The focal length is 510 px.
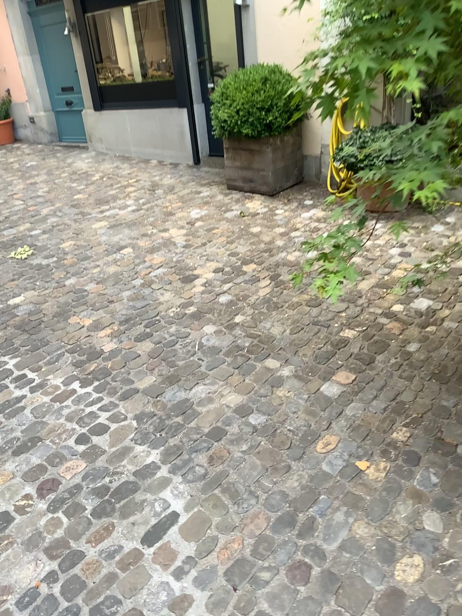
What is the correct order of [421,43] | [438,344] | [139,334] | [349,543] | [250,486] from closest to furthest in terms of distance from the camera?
1. [421,43]
2. [349,543]
3. [250,486]
4. [438,344]
5. [139,334]

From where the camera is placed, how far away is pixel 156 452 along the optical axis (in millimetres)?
2068

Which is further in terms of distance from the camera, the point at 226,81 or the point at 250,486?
the point at 226,81

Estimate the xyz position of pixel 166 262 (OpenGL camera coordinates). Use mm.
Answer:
(-470, 287, -3768)

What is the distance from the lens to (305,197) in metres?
4.89

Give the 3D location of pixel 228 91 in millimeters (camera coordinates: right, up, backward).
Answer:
(-13, 1934, -4723)

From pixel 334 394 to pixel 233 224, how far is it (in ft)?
7.88

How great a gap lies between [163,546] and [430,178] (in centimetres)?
138

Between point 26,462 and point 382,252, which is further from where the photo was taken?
point 382,252

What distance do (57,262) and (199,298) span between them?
133cm

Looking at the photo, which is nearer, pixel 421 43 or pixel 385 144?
pixel 421 43

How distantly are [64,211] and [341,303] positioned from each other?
3117 mm

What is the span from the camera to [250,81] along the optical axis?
4.70 m

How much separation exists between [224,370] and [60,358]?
0.89 metres

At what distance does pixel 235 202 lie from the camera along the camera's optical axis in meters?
4.93

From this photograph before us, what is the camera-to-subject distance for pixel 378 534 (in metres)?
1.66

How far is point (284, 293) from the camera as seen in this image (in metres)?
3.19

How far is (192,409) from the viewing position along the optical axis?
2297mm

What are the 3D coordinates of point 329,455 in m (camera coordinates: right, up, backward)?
(0.39, -0.59, -1.98)

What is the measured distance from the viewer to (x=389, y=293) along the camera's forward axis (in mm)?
3100

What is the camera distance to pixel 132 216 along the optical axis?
473 centimetres

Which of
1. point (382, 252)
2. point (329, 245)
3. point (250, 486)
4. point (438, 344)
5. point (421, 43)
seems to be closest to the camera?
point (421, 43)

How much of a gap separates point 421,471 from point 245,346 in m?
1.10
